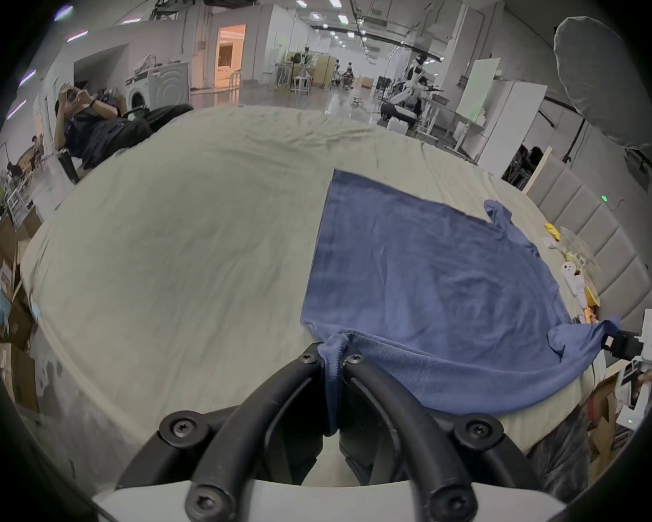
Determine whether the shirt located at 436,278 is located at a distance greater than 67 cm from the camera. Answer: Nope
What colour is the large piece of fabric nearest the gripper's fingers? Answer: Blue
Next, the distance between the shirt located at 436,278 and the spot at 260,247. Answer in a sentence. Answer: The Euclidean distance from the shirt located at 436,278 to the spot at 260,247 measures 25.0 cm.
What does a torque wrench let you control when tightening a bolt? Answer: It lets you control how much turning force is applied to the bolt.
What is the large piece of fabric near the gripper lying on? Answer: A sheet-covered bed
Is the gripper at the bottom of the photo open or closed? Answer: Closed, pinching the fabric
